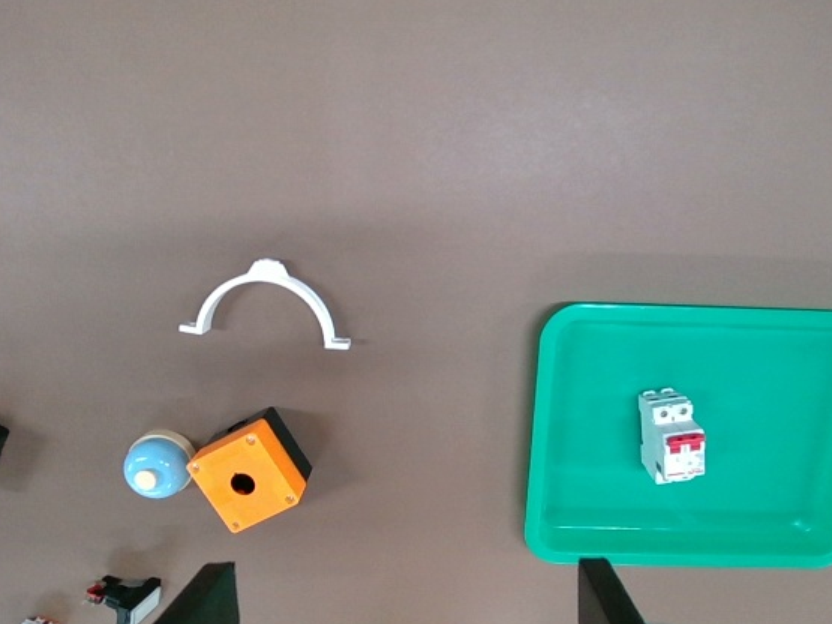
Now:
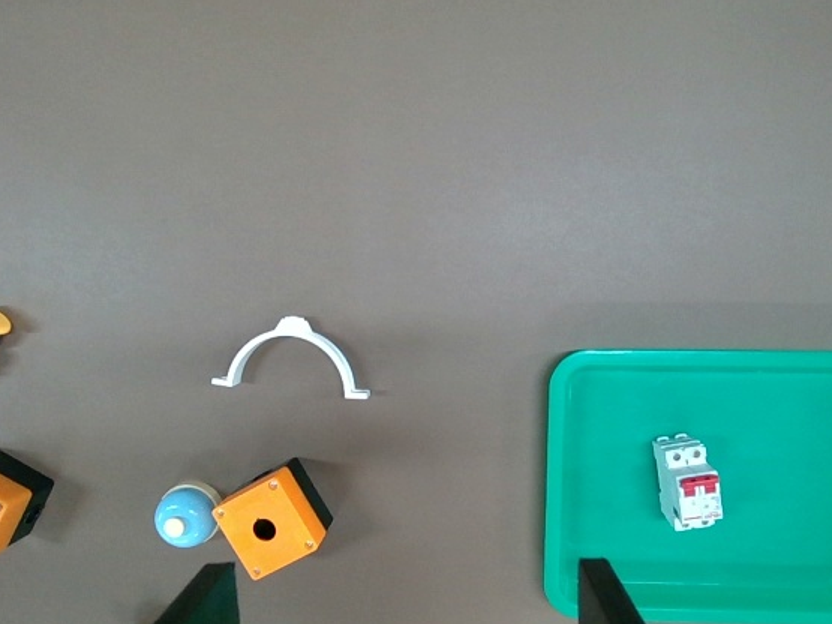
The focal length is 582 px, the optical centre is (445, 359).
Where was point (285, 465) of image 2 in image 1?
[262, 417]
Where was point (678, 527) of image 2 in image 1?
[659, 480]
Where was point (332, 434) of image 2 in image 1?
[310, 383]
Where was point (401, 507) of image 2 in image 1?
[382, 457]
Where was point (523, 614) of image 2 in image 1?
[502, 557]
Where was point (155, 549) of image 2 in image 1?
[126, 499]
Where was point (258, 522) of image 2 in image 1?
[236, 477]
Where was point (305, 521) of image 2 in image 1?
[285, 475]
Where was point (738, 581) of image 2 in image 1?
[709, 527]
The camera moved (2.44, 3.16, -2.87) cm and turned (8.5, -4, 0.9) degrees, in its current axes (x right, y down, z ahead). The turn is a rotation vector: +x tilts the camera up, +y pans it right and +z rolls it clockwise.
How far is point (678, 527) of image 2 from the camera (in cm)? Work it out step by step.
In image 1: (659, 480)
Lens distortion: small
With the camera's turn undone = (659, 480) rotated by (-8.5, 4, -0.9) degrees = (720, 575)
Shift in y = 575 - 527 = 48 px
Pixels from centre = 575 - 359 = 216 px
Depth = (focal length · move down - pixels from centre · move ahead) / shift = (582 · 3.16 - 216 · (-2.87)) / 48 = (1839.12 - (-619.92)) / 48 = 2459.04 / 48 = 51.2 cm
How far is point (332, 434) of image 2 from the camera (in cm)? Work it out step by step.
In image 1: (310, 383)
Lens distortion: small
With the camera's turn undone = (310, 383) rotated by (-8.5, 4, -0.9) degrees = (351, 472)
Shift in y = 472 - 434 = 38 px
Pixels from centre = 472 - 359 = 113 px
Depth = (focal length · move down - pixels from centre · move ahead) / shift = (582 · 3.16 - 113 · (-2.87)) / 38 = (1839.12 - (-324.31)) / 38 = 2163.43 / 38 = 56.9 cm
